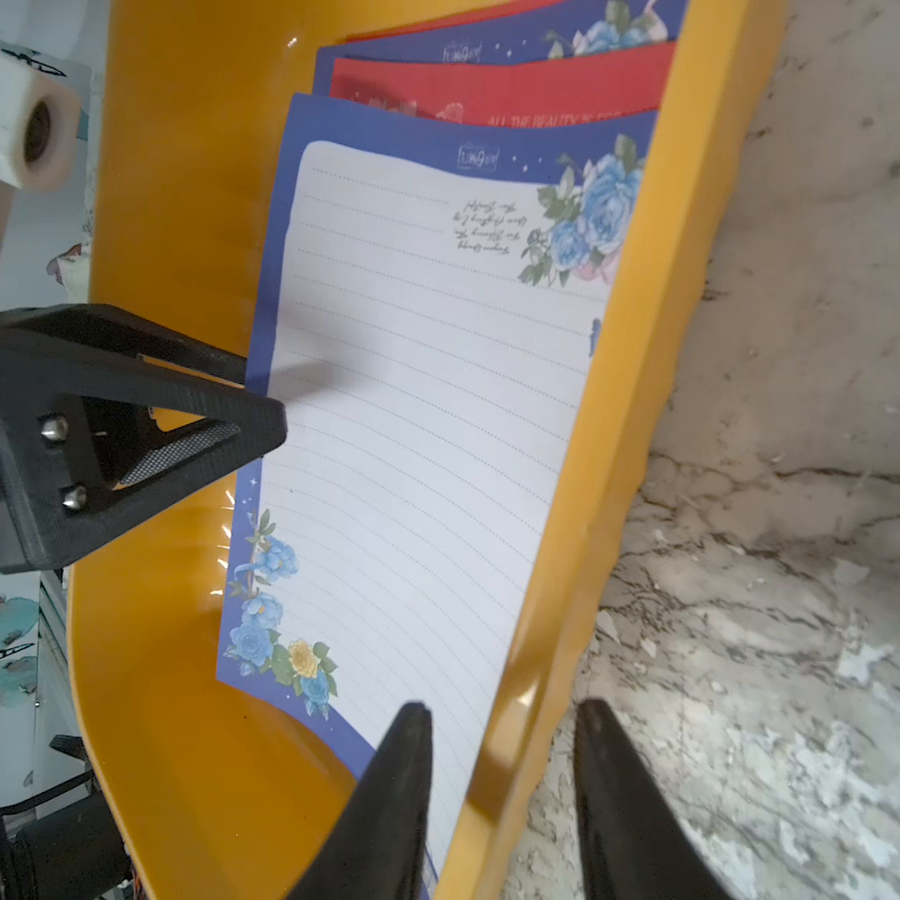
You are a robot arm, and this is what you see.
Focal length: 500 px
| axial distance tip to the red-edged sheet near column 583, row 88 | 10.6 cm. |
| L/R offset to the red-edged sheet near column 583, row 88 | Right: 2.5 cm. |
